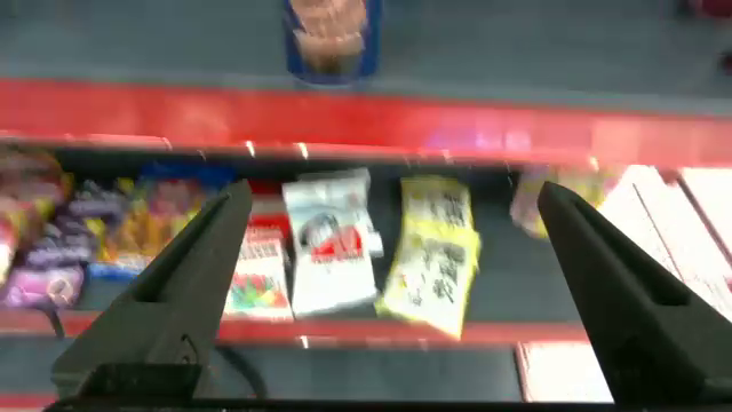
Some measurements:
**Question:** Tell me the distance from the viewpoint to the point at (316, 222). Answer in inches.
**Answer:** 24.9 in

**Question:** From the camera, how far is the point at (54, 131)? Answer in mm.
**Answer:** 261 mm

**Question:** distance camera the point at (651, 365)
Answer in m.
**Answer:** 0.073 m

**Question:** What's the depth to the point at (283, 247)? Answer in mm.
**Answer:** 616 mm

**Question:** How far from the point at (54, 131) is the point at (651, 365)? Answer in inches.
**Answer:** 13.3 in

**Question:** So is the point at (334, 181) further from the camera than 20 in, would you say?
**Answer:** Yep

